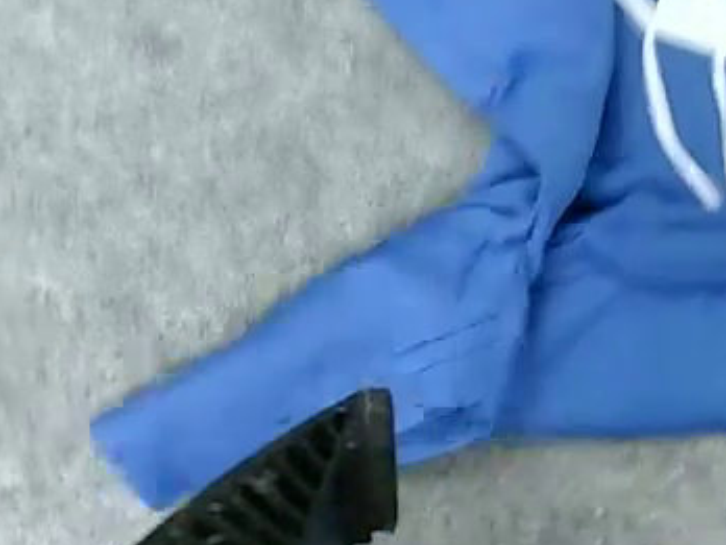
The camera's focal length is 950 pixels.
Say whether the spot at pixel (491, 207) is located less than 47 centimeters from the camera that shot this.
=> Yes
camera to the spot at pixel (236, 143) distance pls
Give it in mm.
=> It's 257 millimeters away.
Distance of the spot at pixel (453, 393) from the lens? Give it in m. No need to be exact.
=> Its depth is about 0.25 meters.
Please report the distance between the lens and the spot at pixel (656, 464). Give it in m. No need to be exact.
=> 0.27 meters, roughly.
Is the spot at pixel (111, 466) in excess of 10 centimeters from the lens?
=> Yes
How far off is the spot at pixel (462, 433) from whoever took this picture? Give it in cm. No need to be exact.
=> Looks like 25 centimeters.
